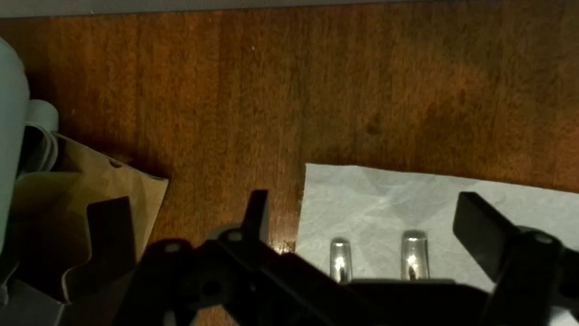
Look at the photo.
<question>How much distance separates the camera from the surface at x=485, y=177?</question>
<answer>around 20.5 cm</answer>
<question>Please determine whether the surface at x=166, y=110 is closer to the camera than the surface at x=564, y=59.</question>
<answer>no</answer>
<question>How distant is the surface at x=115, y=27 from the surface at x=148, y=107?</question>
<answer>around 6.2 cm</answer>
<question>For this image, determine the depth of the surface at x=197, y=94.</question>
<answer>around 23.8 cm</answer>
<question>Camera-wise, the surface at x=471, y=87 or the surface at x=148, y=107, which is closer?</question>
<answer>the surface at x=471, y=87</answer>
<question>What is the depth value of the surface at x=115, y=27?</question>
<answer>around 24.8 cm</answer>
<question>Compute the norm of the vector from the surface at x=485, y=177 to the surface at x=166, y=110.</question>
<answer>around 21.0 cm</answer>
